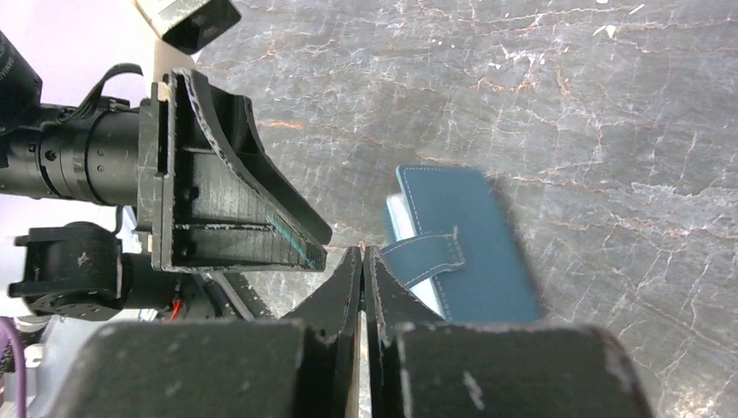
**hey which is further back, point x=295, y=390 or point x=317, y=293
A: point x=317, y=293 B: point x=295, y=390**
A

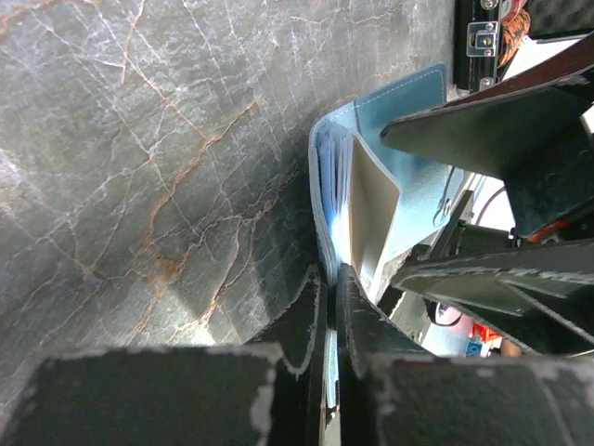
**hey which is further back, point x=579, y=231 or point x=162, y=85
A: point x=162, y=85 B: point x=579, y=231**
B

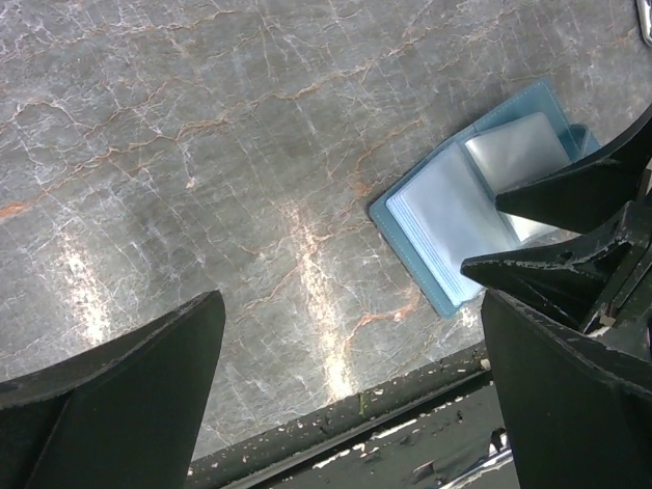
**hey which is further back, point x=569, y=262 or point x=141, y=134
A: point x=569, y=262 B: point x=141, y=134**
B

